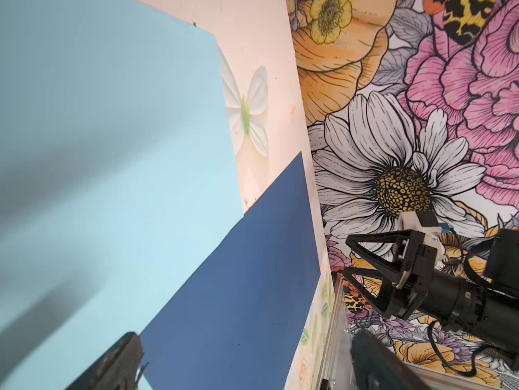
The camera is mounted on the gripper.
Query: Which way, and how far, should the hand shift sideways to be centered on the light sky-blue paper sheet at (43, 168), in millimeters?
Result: 80 mm to the left
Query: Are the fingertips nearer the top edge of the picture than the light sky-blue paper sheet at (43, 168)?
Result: no
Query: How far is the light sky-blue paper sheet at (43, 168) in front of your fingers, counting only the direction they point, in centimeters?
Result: 2.7 cm
